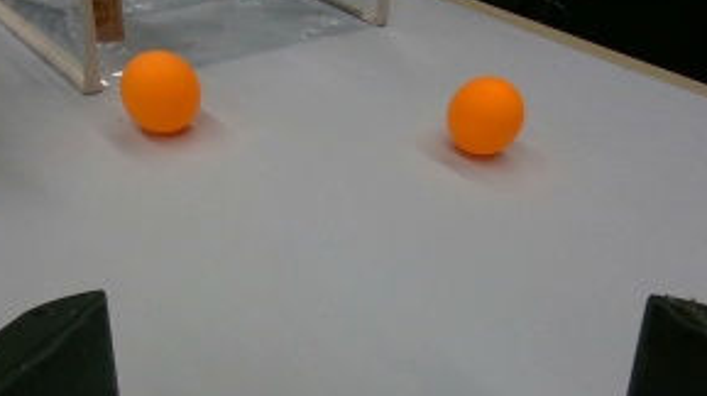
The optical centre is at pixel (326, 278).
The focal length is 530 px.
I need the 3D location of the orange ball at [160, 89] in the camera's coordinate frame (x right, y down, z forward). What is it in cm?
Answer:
(-8.1, -9.2, 25.8)
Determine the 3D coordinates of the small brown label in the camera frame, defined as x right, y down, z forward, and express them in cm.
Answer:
(-12.3, -14.1, 29.8)
